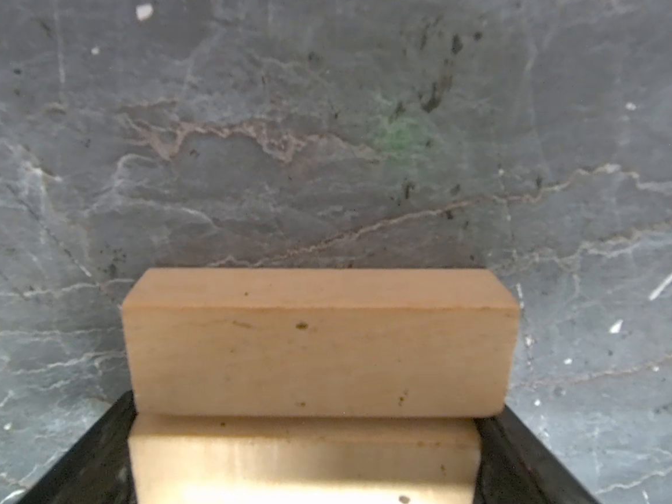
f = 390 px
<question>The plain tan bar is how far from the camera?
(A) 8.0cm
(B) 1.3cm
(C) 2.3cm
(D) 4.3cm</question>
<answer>(A)</answer>
